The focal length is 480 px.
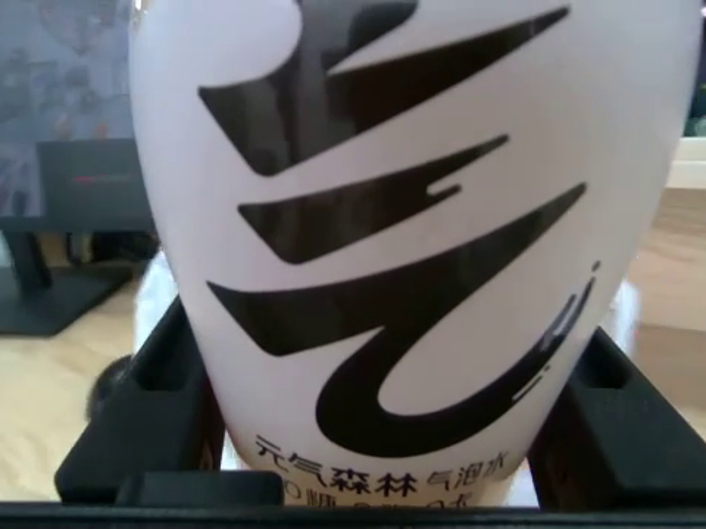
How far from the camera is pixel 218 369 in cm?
7.5

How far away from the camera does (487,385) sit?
0.223 ft

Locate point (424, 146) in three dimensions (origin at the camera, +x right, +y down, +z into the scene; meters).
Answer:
(0.007, -0.012, 0.050)

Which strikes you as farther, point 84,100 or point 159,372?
point 84,100

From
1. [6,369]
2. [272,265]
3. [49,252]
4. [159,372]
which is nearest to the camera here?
[272,265]

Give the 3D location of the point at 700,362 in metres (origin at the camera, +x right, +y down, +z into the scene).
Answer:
(0.311, 0.088, 0.444)

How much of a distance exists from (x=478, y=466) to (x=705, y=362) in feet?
1.551

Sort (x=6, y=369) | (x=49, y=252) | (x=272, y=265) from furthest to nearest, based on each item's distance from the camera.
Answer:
1. (x=49, y=252)
2. (x=6, y=369)
3. (x=272, y=265)

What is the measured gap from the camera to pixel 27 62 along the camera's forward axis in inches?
21.14

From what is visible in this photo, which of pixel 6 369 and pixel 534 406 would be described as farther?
pixel 6 369

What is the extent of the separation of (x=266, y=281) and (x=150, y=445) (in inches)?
1.24

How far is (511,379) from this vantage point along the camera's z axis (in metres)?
0.069

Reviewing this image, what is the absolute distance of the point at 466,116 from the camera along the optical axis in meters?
0.049

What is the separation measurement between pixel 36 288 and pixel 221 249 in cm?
71.0

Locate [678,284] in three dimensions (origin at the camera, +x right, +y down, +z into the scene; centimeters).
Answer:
(30.4, 1.9, 46.3)

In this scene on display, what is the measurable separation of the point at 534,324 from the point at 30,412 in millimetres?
484

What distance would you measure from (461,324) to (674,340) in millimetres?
517

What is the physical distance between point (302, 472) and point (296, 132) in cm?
5.6

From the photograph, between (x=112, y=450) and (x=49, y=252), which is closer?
(x=112, y=450)

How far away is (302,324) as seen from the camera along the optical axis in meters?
0.062

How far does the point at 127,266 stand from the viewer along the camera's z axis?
72.1 centimetres

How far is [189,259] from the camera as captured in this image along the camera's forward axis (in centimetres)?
6.4

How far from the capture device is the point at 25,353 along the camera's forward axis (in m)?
0.513
